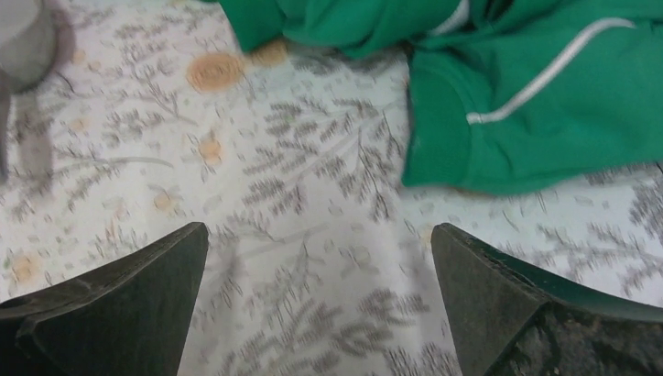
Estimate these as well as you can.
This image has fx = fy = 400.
(1) Say how far the spot at x=661, y=200 is from the spot at x=194, y=19.
a) 707 millimetres b) 1526 millimetres c) 3294 millimetres d) 327 millimetres
Solution: d
(2) Would the spot at x=600, y=205 be more than 100 millimetres from the camera in this shot?
a) Yes b) No
Solution: a
(3) Does the camera see the spot at x=661, y=200 at a greater distance than the spot at x=194, y=19?
a) No b) Yes
Solution: a
(4) The spot at x=450, y=171 — depth?
a) 1357 millimetres b) 197 millimetres c) 713 millimetres d) 375 millimetres
Solution: b
(5) Say how far the spot at x=487, y=272 is from the spot at x=600, y=205.
a) 157 millimetres b) 353 millimetres c) 235 millimetres
Solution: a
(6) What's the camera's distance to the spot at x=659, y=163?
a) 227 millimetres b) 379 millimetres c) 135 millimetres
Solution: a
(7) Distance from camera: which is greater, the spot at x=487, y=272 or the spot at x=346, y=326?
a) the spot at x=487, y=272 b) the spot at x=346, y=326
Solution: b
